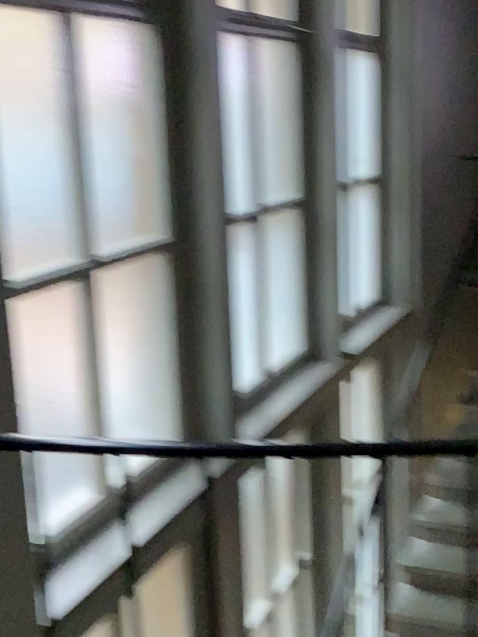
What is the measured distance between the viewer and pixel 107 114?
13.1 feet

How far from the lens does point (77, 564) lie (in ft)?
11.3

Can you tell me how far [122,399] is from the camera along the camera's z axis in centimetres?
439

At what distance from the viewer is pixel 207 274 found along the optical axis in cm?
428

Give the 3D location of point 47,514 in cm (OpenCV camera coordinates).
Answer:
(-61, 62, 341)

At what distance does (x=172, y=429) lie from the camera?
176 inches

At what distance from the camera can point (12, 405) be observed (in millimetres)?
2943

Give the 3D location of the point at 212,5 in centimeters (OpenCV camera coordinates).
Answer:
(-10, -118, 406)

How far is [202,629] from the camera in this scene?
447cm

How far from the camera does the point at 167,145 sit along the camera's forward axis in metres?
4.22

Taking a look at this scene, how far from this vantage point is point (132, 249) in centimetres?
427

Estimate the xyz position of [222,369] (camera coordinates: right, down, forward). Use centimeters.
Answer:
(-7, 21, 436)
